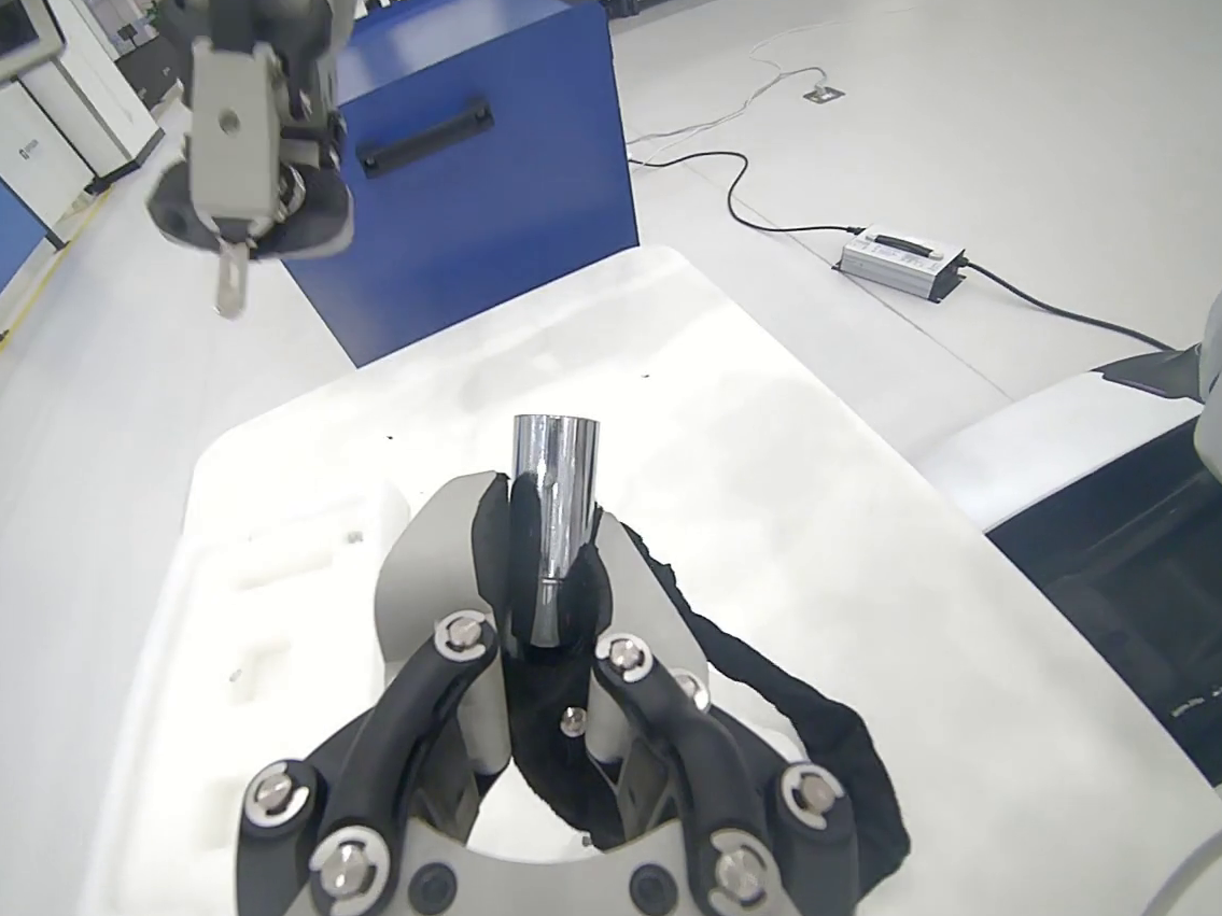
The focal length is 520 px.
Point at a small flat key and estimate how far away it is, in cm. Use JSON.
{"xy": [232, 284], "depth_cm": 14.2}
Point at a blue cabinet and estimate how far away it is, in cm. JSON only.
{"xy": [475, 163], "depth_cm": 53.4}
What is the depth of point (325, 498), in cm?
43.3
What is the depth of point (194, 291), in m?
2.513
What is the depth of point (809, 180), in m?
1.681
